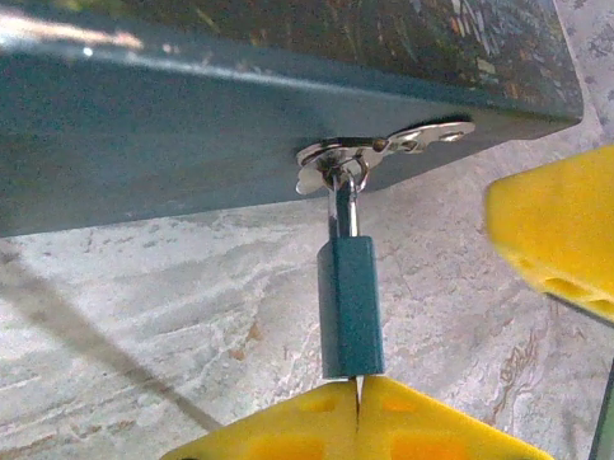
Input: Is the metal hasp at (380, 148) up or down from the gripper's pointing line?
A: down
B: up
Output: B
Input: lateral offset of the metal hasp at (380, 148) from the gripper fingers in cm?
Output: 0.6 cm to the right.
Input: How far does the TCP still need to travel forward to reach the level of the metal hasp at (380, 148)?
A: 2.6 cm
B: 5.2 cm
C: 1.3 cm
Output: A
